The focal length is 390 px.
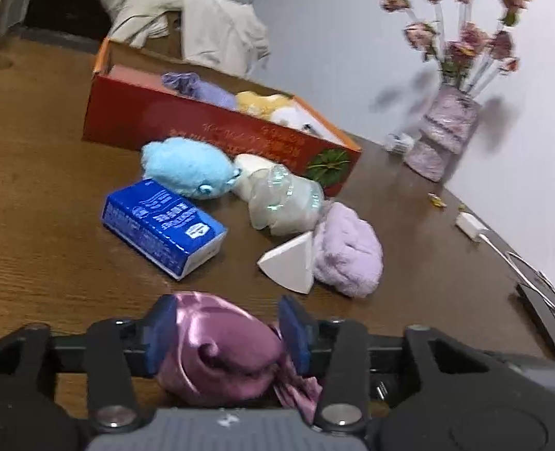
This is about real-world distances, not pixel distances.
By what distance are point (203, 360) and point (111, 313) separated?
81 millimetres

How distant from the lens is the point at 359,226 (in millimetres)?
360

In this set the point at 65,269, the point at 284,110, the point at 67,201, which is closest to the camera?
the point at 65,269

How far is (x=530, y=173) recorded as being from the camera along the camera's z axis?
762mm

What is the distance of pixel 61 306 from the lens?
18.2 centimetres

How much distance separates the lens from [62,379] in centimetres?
14.9

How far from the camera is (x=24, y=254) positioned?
19.7 centimetres

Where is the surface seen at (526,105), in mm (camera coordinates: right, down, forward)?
(623, -281, 772)

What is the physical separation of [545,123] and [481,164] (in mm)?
209

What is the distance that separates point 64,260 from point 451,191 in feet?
3.168

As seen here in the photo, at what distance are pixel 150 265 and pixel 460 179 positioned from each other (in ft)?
2.994

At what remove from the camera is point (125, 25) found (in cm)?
101.7

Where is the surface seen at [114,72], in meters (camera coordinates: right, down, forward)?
(-0.220, -0.211, 0.467)

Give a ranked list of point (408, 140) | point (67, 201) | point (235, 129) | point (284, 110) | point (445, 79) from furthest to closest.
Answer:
point (408, 140) > point (445, 79) > point (284, 110) > point (235, 129) > point (67, 201)

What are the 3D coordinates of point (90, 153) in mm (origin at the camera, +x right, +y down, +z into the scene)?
(-174, -67, 327)

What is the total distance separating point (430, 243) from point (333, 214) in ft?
0.859

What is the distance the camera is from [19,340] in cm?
8.2

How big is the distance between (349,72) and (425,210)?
2.979 feet

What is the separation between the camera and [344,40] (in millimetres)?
1429

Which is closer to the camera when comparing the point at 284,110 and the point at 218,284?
the point at 218,284

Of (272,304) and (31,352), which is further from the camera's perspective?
(272,304)

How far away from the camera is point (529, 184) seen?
2.506 ft

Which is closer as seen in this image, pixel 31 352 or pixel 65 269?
pixel 31 352
